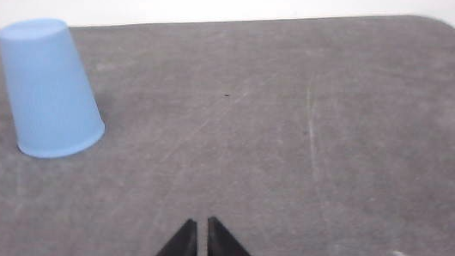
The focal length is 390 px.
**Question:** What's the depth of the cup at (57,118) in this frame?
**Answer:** 34.9 centimeters

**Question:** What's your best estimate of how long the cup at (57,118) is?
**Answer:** 12.4 centimeters

